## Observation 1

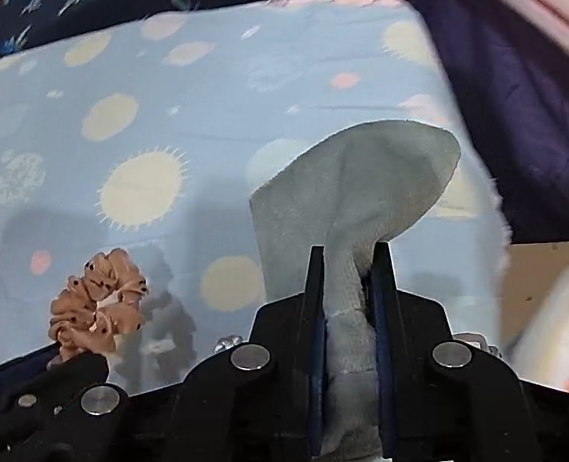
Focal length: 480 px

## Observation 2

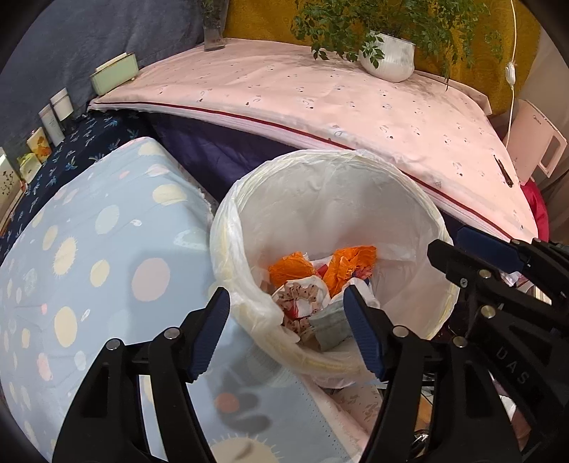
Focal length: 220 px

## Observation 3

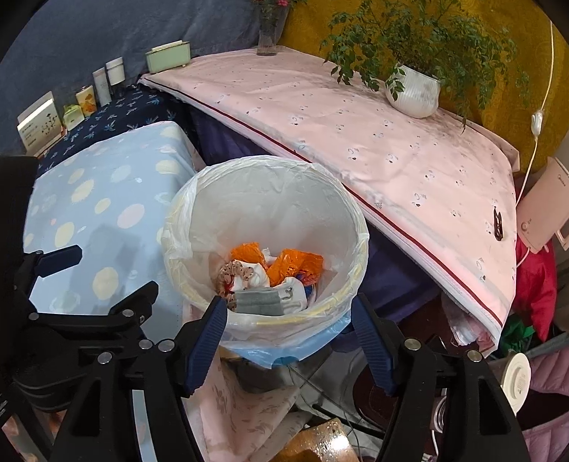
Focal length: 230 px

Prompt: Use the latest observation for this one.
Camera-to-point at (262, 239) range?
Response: Around 17.5 in.

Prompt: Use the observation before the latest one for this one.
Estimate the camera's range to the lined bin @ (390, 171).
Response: Around 9.6 in.

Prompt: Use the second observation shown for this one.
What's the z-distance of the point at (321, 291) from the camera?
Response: Around 11.9 in.

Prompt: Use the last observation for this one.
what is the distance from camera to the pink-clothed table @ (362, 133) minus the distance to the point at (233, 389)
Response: Around 3.0 in.

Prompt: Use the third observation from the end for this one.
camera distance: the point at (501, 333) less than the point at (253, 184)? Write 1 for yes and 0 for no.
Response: 1

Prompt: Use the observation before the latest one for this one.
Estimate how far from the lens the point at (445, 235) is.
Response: Around 7.8 in.

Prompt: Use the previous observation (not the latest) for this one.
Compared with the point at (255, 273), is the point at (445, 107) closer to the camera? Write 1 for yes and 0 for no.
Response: 0

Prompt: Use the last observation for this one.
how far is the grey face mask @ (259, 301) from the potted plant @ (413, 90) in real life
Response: Around 23.7 in.

